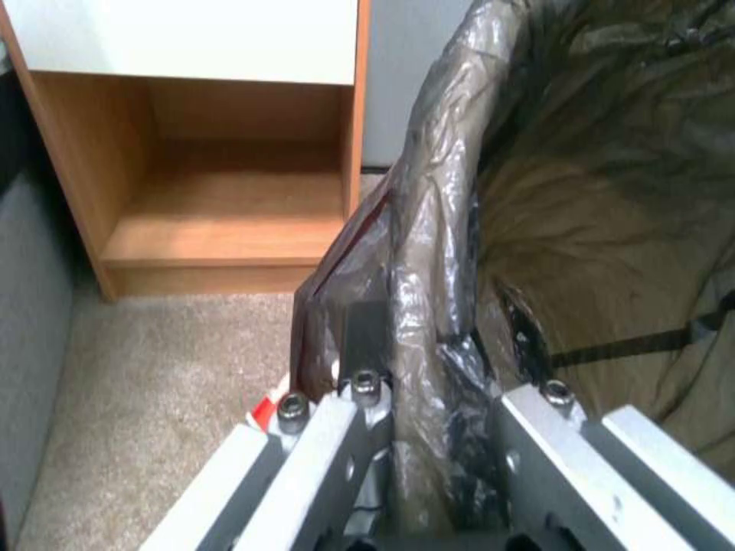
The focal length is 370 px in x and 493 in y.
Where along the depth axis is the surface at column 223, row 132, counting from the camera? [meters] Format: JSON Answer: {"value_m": 0.775}
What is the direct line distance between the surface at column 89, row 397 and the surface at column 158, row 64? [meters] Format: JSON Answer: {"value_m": 0.346}
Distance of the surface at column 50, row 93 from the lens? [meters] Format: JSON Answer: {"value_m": 0.449}
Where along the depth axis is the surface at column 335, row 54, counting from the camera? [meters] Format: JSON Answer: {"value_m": 0.435}
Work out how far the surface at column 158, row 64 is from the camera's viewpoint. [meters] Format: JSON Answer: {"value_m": 0.418}
